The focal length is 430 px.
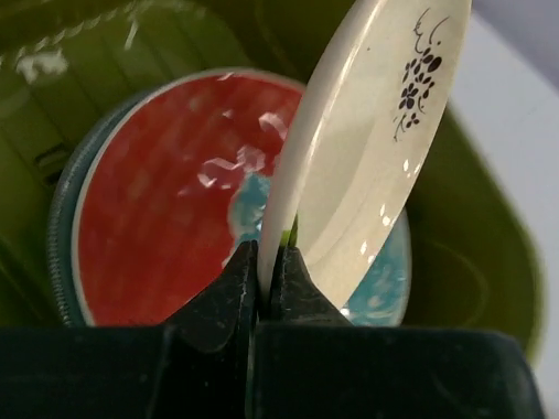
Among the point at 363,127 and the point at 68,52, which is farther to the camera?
the point at 68,52

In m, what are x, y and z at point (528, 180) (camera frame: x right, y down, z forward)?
(0.310, -0.036, 0.529)

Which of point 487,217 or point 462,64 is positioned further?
point 462,64

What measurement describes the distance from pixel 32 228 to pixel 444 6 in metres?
0.283

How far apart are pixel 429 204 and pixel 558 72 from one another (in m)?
0.408

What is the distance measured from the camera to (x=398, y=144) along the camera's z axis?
20.9cm

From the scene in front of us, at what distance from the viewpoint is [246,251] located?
0.433 feet

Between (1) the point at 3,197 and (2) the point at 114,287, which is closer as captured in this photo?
(2) the point at 114,287

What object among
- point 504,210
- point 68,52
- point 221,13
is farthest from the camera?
point 221,13

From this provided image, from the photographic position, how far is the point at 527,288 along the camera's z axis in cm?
27.4

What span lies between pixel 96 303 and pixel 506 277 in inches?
10.02

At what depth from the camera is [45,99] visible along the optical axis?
1.030ft

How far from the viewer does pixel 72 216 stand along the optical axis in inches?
8.84

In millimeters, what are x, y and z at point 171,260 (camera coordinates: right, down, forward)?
(-60, 29, 242)

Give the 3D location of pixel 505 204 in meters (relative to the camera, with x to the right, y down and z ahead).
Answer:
(0.145, -0.003, 0.273)

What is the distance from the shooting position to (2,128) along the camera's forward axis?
0.300 m

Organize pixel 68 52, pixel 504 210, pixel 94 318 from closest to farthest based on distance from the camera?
pixel 94 318, pixel 504 210, pixel 68 52

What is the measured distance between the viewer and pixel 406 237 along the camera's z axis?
0.308 metres

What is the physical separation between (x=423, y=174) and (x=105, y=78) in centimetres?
25.0

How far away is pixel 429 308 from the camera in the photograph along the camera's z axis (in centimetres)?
33.6

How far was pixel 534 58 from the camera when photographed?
569mm

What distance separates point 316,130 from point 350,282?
114 mm

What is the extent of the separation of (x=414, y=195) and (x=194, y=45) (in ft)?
0.716
